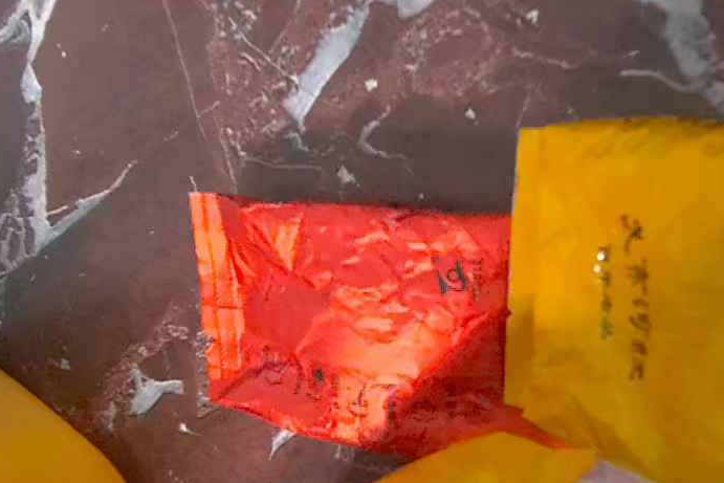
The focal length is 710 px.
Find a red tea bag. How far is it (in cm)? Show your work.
Pixel: (349, 321)
Opposite edges: (357, 448), (374, 206)
Apparent size = √((374 - 357)² + (448 - 206)²) = 243 px
True size ≈ 5.3 cm
Depth = focal length · true size / apparent size = 710 · 5.3 / 243 = 15.5 cm
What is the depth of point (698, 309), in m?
0.106
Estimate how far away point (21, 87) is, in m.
0.239
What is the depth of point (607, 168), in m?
0.118
